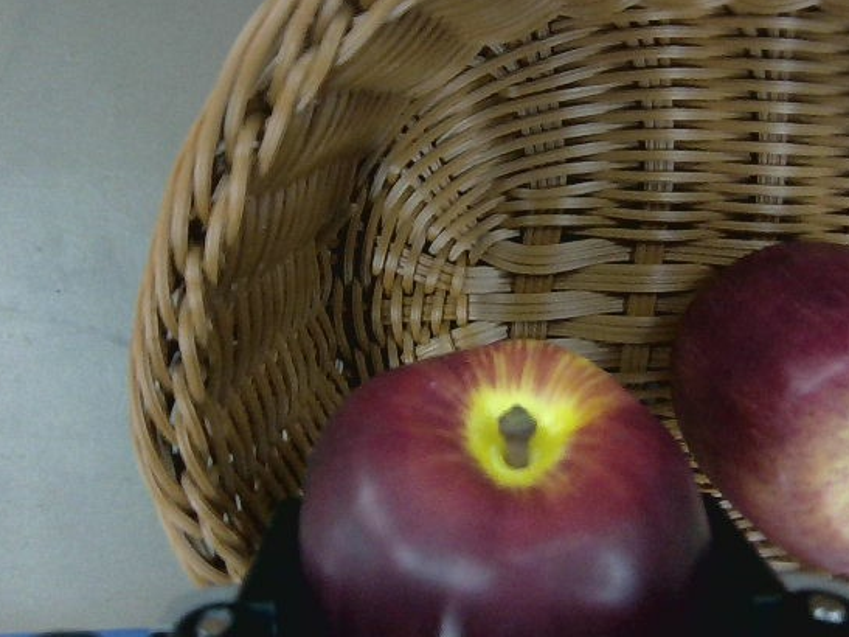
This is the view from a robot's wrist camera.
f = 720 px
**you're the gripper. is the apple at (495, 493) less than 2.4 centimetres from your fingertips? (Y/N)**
N.

